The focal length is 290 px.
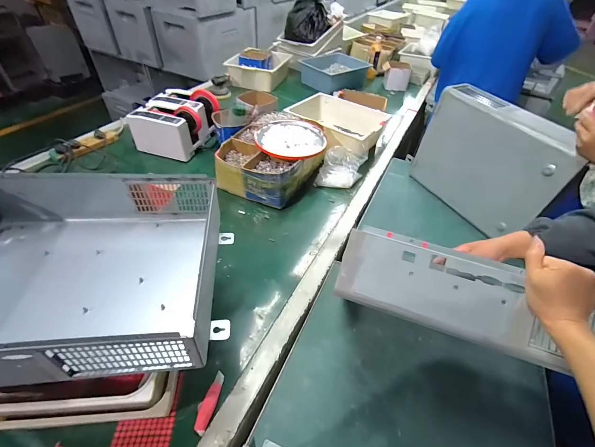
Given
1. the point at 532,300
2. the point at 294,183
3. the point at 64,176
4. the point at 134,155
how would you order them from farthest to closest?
the point at 134,155 > the point at 294,183 > the point at 64,176 > the point at 532,300

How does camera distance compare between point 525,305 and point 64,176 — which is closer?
point 525,305

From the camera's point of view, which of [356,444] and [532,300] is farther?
[356,444]

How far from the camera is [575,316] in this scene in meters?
0.324

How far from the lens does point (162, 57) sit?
61.02 inches

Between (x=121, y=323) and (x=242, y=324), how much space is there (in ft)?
0.754

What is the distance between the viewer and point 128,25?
1.447 meters

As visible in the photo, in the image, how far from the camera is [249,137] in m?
0.972

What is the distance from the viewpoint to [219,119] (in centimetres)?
101.1

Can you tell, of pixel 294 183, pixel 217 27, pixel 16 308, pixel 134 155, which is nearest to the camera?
pixel 16 308

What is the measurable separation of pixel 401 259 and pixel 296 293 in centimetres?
34.0

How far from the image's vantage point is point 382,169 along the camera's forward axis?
1.051 meters

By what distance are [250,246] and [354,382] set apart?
415mm

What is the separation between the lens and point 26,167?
0.897m

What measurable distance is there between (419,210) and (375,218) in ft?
0.542

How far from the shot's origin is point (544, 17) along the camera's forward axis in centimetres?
103.5

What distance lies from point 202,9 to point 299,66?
0.526 meters

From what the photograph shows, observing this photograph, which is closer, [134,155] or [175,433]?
[175,433]

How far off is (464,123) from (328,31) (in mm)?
1079

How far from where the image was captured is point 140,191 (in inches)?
22.28

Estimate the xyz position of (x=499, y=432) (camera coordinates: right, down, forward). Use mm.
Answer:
(372, 386, 520)

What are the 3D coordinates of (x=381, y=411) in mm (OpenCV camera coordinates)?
(157, 351, 528)

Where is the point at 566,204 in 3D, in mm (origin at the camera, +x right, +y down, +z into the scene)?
(628, -44, 667)
